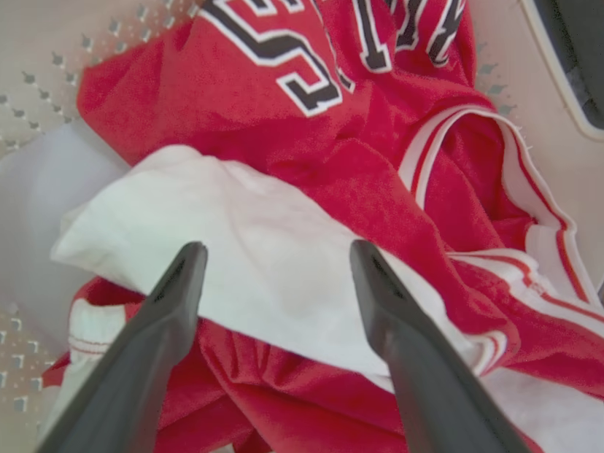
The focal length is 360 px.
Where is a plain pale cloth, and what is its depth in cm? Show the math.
Position in the image: (22, 214)
Edge pixels: (12, 304), (76, 121)
Span in pixels = sqrt((76 - 12)^2 + (304 - 121)^2) = 194 px
Real span: about 9.6 cm
Depth = focal length * real span / span in pixels = 360 * 9.6 / 194 = 17.8 cm
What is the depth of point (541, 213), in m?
0.18
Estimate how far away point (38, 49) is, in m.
0.14
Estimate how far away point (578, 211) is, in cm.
17.2
